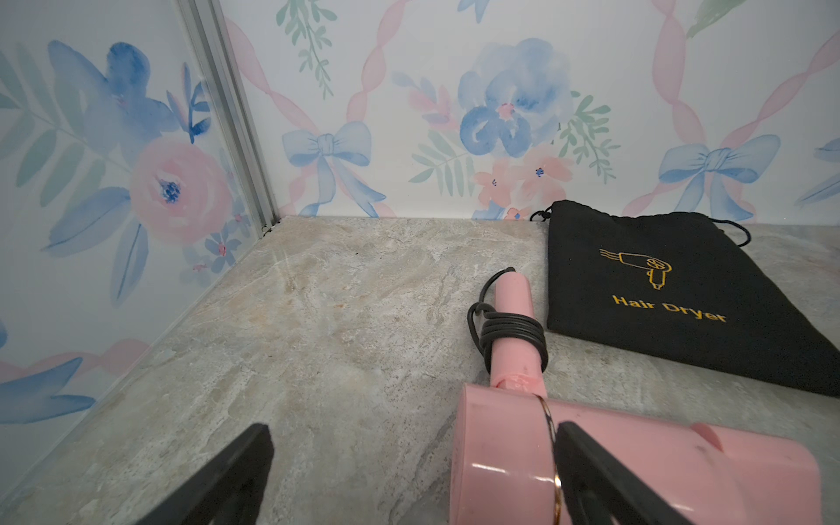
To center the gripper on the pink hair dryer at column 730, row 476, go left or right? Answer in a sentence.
The pink hair dryer at column 730, row 476 is positioned to the gripper's right.
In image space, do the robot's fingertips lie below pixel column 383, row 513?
No.
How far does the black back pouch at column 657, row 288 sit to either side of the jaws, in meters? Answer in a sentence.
The off-center distance of the black back pouch at column 657, row 288 from the gripper centerline is 0.250 m right.
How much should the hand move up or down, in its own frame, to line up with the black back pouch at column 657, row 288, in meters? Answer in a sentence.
In gripper coordinates, the vertical correction needed to align with the black back pouch at column 657, row 288 is 0.066 m down.
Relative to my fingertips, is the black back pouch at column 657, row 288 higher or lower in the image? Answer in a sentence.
The black back pouch at column 657, row 288 is higher in the image.
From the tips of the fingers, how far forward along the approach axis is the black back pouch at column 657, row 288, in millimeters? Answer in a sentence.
Moving straight along its axis, the tool tip reaches the level of the black back pouch at column 657, row 288 after 196 mm.
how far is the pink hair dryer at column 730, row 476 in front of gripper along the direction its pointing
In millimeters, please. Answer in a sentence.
The fingertips would come level with the pink hair dryer at column 730, row 476 after a forward move of 11 mm.
